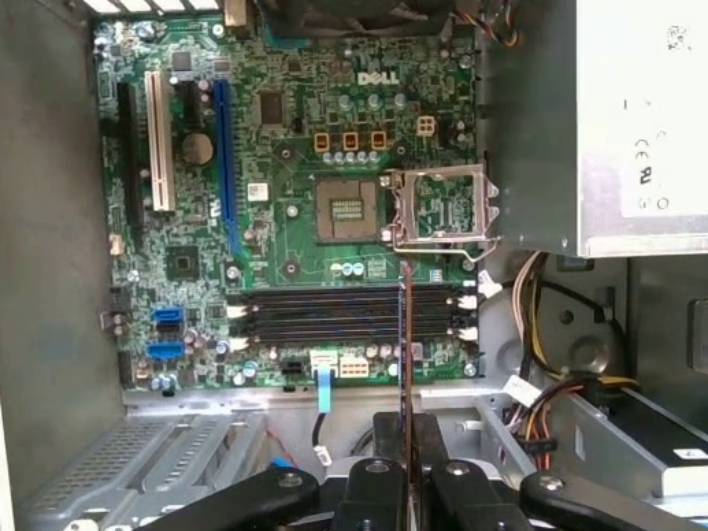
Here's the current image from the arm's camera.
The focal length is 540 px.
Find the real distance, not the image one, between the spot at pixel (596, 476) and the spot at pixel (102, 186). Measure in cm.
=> They're about 35.1 cm apart.
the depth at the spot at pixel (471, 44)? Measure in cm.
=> About 35.1 cm from the camera.
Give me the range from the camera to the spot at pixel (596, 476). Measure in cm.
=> Maybe 28.9 cm.
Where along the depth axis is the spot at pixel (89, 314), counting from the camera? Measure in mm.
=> 337 mm or so.
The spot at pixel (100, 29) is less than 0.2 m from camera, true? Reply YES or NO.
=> NO
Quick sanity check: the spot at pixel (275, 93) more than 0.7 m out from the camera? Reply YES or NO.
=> NO
